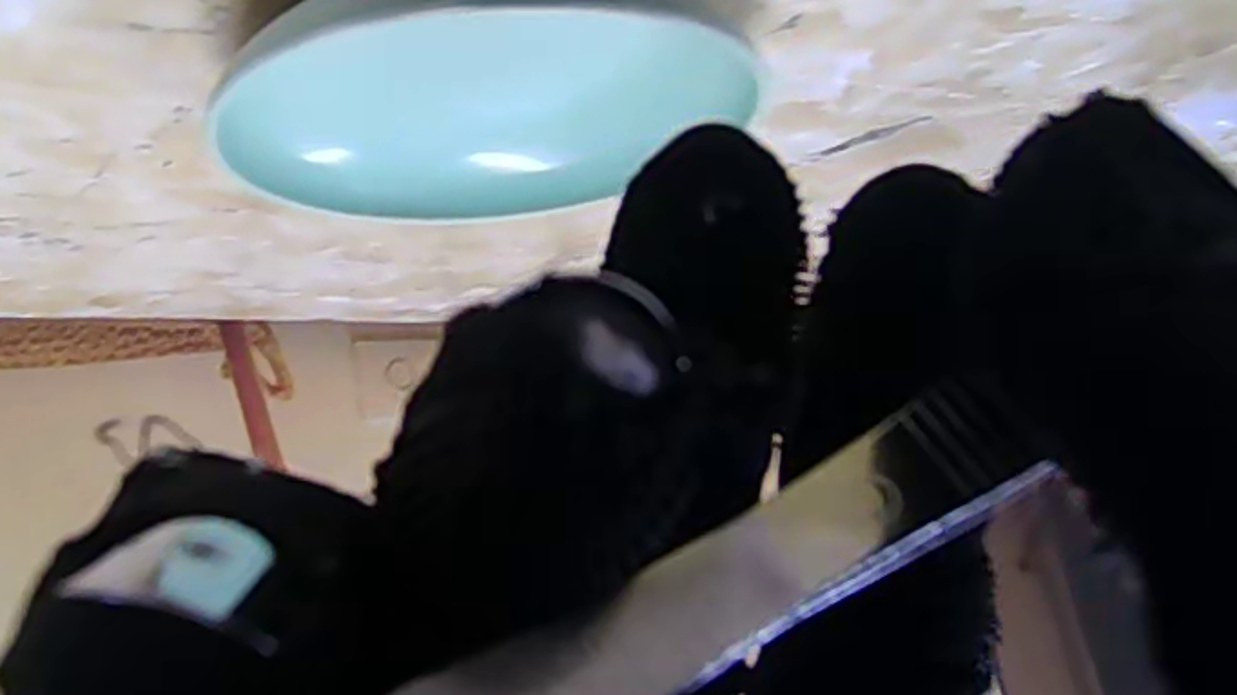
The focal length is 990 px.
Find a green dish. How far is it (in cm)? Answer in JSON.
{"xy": [468, 88], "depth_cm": 18.4}
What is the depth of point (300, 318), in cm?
42.7
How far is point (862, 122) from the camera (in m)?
0.258
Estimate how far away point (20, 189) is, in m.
0.240
